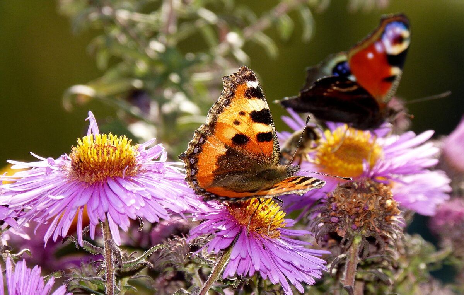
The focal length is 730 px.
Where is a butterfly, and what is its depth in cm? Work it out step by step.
Location: (240, 148)
Opposite edges: (222, 79), (254, 197)
Size in the image = sqrt((254 - 222)^2 + (197 - 79)^2) = 122 px
Real size ≈ 2.6 cm
Distance = focal length * real size / size in the image = 730 * 2.6 / 122 = 15.6 cm
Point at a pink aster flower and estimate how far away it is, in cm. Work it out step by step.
Location: (376, 164)
Opposite edges: (281, 141), (449, 180)
Size in the image = sqrt((449 - 281)^2 + (180 - 141)^2) = 172 px
Real size ≈ 4.1 cm
Distance = focal length * real size / size in the image = 730 * 4.1 / 172 = 17.4 cm
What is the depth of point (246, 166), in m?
0.160
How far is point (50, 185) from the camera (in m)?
0.134
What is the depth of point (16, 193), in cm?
13.1
